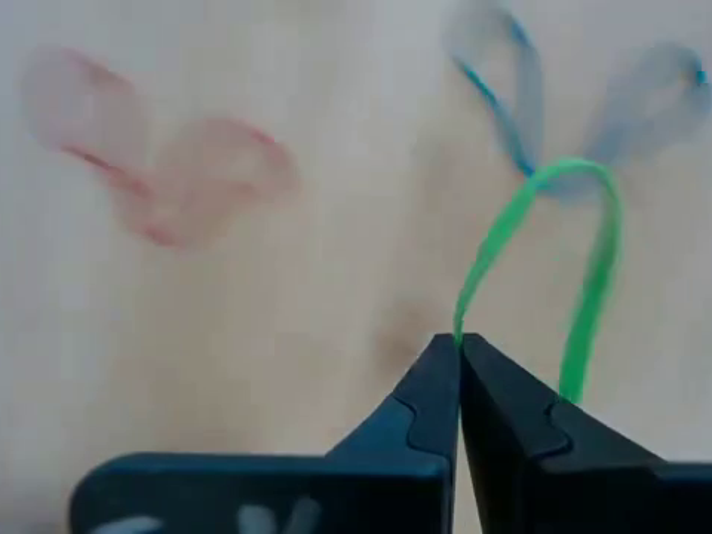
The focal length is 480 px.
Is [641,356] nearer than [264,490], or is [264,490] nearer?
[264,490]

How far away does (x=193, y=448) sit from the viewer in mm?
259

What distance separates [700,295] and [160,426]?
0.888 ft

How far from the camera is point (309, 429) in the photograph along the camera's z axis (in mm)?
244

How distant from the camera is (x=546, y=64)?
0.193m

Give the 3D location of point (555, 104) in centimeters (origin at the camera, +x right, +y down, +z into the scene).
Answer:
(8.4, -6.8, 19.5)

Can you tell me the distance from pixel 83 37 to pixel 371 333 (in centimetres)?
18.7

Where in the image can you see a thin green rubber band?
(534, 252)

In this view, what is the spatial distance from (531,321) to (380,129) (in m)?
0.110

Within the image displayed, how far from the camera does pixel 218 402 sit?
251 millimetres

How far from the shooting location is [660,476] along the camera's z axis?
32 mm

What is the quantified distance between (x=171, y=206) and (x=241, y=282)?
4.8 cm

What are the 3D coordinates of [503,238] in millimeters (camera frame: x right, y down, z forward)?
(66, -13, 209)

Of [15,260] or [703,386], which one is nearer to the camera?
[703,386]

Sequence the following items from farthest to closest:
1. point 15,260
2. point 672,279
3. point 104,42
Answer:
point 15,260, point 104,42, point 672,279

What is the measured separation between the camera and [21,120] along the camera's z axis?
0.786 ft

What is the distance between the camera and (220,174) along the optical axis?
227 millimetres

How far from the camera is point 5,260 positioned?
0.840 ft
